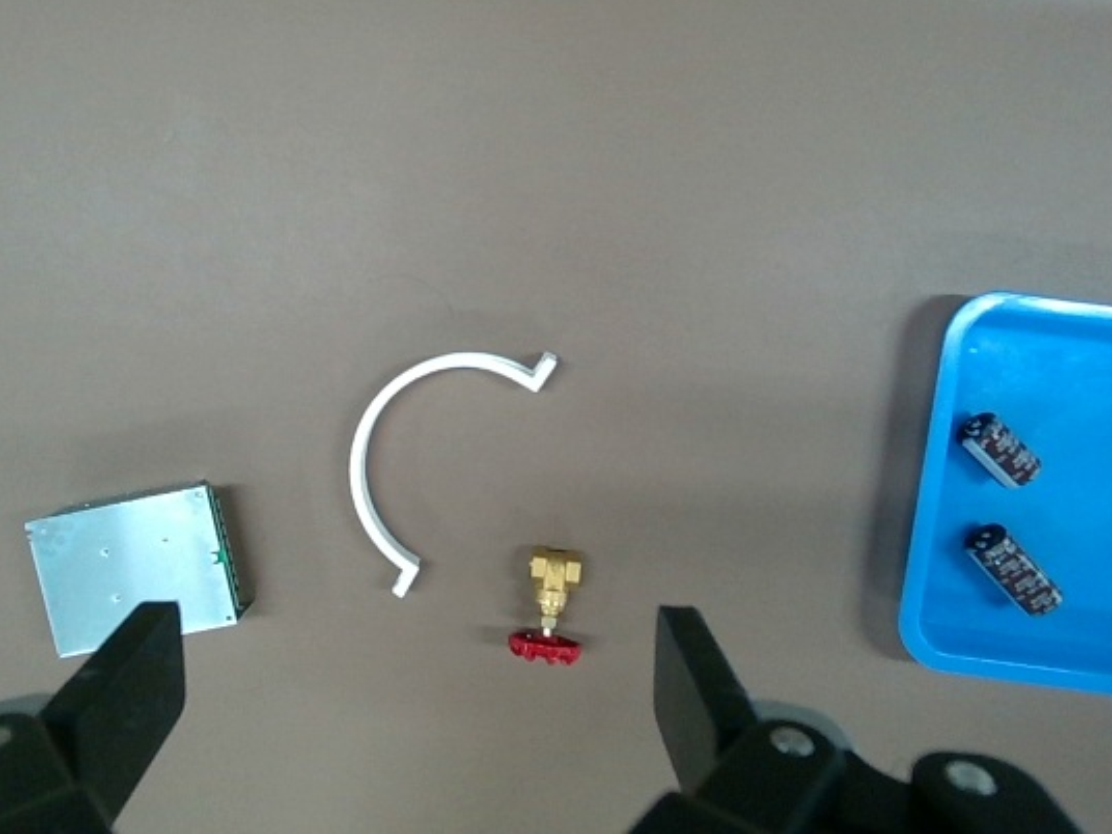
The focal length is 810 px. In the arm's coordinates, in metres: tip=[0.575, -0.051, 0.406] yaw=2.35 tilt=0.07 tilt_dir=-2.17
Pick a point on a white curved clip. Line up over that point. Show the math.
White curved clip: at (455, 362)
Going straight down, the gripper lands at: (464, 423)
Error right in the picture ≈ -0.005 m
Error up in the picture ≈ 0.044 m
Picture right, in the arm's axes = (cos(yaw), sin(yaw)) = (cos(2.35), sin(2.35)) = (-0.703, 0.711)
Picture up, in the arm's axes = (-sin(yaw), cos(yaw)) = (-0.711, -0.703)
Move = error right * picture right + error up * picture up = -0.005 * (-0.703, 0.711) + 0.044 * (-0.711, -0.703) = (-0.028, -0.034) m
New position = tip + move = (0.575, -0.051) + (-0.028, -0.034) = (0.547, -0.085) m
Length of the move = sqrt((-0.028)^2 + (-0.034)^2) = 0.044 m
Lined up before moving (within 0.02 m)? 0.044 >= 0.02, so no
